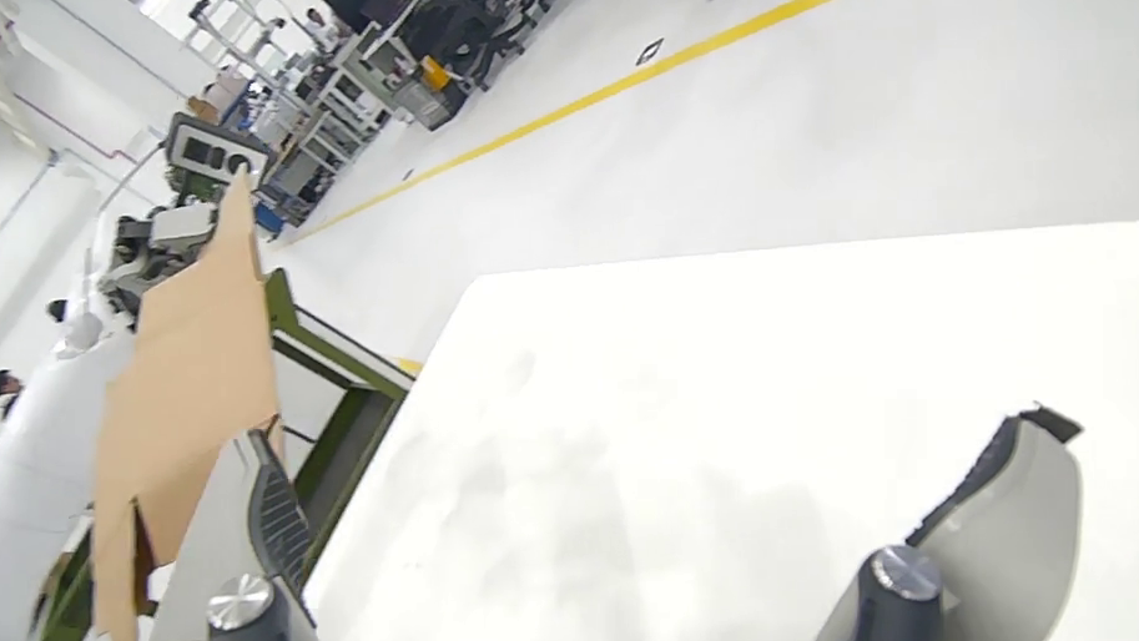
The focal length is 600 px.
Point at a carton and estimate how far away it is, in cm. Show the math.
Position in the image: (185, 395)
Edges: (101, 634), (256, 239)
Span in pixels = sqrt((256 - 101)^2 + (634 - 239)^2) = 424 px
True span: about 19.7 cm
Distance = focal length * true span / span in pixels = 600 * 19.7 / 424 = 27.9 cm
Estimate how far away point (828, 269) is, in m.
0.396
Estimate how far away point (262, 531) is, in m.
0.090
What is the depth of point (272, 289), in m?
0.909
